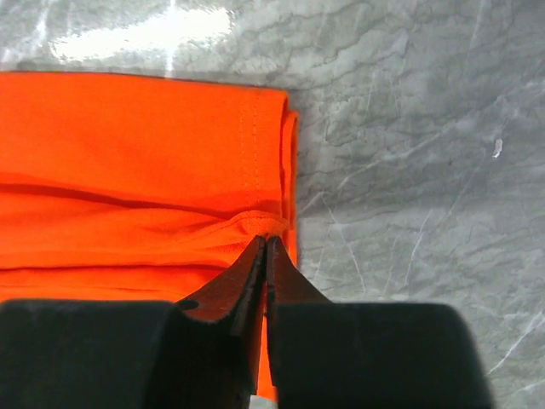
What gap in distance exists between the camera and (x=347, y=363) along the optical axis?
3.0 cm

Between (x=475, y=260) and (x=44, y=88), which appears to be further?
(x=475, y=260)

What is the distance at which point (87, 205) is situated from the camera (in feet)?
0.60

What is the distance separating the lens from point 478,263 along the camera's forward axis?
0.593ft

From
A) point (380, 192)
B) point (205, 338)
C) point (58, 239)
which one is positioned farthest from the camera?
point (58, 239)

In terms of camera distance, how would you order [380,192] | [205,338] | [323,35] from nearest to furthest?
1. [205,338]
2. [323,35]
3. [380,192]

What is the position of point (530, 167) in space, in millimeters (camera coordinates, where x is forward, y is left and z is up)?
(156, -118, 17)

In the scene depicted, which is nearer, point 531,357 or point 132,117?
point 132,117

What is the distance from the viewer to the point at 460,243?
0.578 ft

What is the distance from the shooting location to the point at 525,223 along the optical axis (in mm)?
168

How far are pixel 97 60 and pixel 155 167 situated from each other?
54 millimetres

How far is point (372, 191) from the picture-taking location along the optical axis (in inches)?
6.61

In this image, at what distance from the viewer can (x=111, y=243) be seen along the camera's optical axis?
18.8 cm

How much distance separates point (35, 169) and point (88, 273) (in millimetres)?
68

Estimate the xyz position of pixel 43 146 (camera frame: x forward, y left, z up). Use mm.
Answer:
(167, 119, 28)

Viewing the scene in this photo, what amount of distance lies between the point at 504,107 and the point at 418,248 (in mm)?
78

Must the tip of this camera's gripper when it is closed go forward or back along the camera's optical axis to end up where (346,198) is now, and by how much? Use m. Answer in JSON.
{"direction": "forward", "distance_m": 0.021}

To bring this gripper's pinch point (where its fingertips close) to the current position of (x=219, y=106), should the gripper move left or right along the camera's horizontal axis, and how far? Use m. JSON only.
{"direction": "left", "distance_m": 0.022}

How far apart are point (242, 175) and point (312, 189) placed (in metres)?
0.04

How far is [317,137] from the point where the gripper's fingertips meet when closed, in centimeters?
5.5

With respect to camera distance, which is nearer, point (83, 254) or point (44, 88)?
point (44, 88)

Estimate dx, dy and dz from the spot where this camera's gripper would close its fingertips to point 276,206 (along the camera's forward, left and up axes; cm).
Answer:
(1.7, -0.4, 1.7)

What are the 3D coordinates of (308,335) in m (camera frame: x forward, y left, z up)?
(0.032, -0.003, -0.013)

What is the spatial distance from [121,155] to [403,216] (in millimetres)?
146

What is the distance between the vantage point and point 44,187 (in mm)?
179

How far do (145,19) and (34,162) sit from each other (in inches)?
3.72

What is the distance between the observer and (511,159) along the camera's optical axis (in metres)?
0.15
